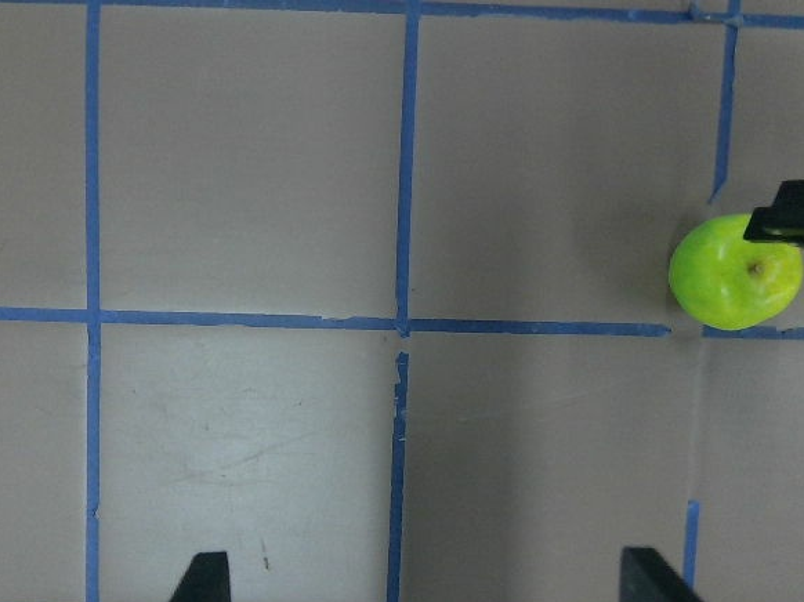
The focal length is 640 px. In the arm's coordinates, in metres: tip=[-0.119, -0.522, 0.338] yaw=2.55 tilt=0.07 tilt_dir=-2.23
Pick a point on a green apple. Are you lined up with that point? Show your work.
Green apple: at (731, 282)
Spot straight below the gripper: (388, 388)
Offset right in the picture ≈ 0.235 m
Offset up in the picture ≈ 0.077 m
Picture right, in the arm's axes = (cos(yaw), sin(yaw)) = (cos(2.55), sin(2.55)) = (-0.830, 0.558)
Picture up, in the arm's axes = (-sin(yaw), cos(yaw)) = (-0.558, -0.830)
Move = offset right × picture right + offset up × picture up = 0.235 × (-0.830, 0.558) + 0.077 × (-0.558, -0.830) = (-0.238, 0.067) m
Target = tip + move = (-0.119, -0.522) + (-0.238, 0.067) = (-0.357, -0.455) m
Distance to move = √((-0.238)² + 0.067²) = 0.247 m
Lined up (within 0.02 m)? 0.247 ≥ 0.02, so no
